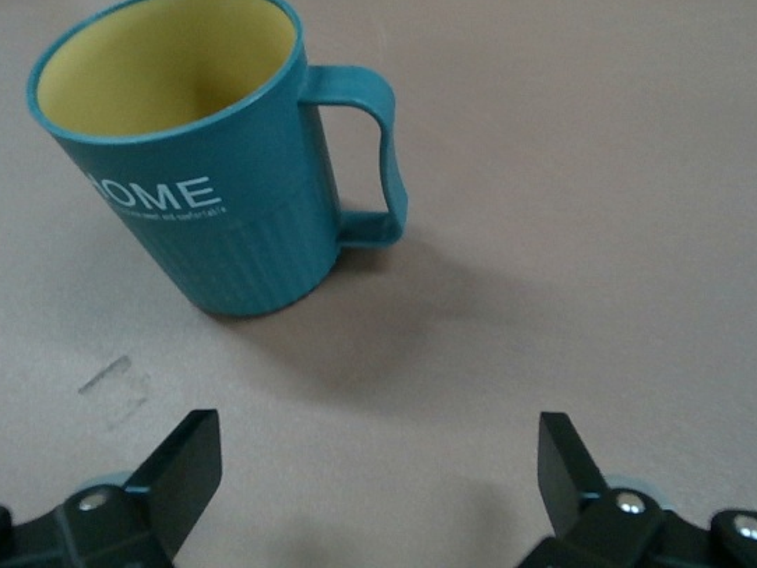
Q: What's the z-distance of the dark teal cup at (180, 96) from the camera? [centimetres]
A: Somewhere near 21.2 cm.
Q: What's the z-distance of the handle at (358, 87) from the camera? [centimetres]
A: Somewhere near 16.6 cm.
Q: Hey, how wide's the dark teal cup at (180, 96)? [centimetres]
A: Probably around 8.0 cm.
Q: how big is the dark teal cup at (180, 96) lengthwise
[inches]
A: Probably 4.6 in.
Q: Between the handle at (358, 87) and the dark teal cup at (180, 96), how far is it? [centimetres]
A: Roughly 8.8 cm.
